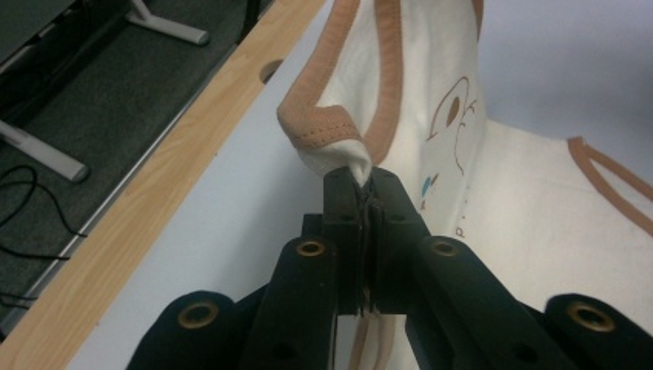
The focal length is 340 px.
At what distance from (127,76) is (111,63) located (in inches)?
5.64

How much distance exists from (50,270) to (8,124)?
2.574ft

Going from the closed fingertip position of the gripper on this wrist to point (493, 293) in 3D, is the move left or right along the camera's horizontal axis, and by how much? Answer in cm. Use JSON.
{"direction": "right", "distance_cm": 2.1}

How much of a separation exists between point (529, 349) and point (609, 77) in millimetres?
427

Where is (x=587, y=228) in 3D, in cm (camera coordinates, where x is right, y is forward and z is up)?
(22.2, 28.2, -3.7)

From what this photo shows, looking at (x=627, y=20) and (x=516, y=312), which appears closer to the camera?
(x=516, y=312)

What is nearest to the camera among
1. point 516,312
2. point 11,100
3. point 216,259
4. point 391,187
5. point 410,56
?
point 516,312

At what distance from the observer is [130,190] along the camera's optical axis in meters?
0.403

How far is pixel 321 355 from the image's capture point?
1.94 inches

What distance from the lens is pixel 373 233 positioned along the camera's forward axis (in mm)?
86

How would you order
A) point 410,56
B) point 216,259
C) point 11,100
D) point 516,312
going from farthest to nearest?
point 11,100 > point 216,259 > point 410,56 > point 516,312

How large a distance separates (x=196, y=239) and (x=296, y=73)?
0.767 ft

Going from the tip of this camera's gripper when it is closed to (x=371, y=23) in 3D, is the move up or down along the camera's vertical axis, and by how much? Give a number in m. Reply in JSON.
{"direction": "up", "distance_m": 0.078}

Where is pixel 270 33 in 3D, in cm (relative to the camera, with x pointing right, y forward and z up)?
(-8.5, 50.0, 22.9)

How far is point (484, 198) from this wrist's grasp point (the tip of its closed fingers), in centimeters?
23.8

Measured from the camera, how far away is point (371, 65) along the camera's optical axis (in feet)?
0.490

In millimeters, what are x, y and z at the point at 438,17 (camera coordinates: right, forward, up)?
(59, 175, 88)

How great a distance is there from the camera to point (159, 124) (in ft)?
4.249

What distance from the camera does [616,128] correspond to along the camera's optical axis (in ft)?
1.059

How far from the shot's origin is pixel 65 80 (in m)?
1.503

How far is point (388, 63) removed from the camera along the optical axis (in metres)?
0.157

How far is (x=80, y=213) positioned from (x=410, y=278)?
1383 millimetres

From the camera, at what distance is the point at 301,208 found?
0.332m

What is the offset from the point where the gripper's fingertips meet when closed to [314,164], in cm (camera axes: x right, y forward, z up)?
(-1.4, 0.3, 1.5)

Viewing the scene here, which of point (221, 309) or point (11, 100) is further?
point (11, 100)

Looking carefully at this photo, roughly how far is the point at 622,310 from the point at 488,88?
236 mm

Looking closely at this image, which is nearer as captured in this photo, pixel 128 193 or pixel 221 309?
pixel 221 309
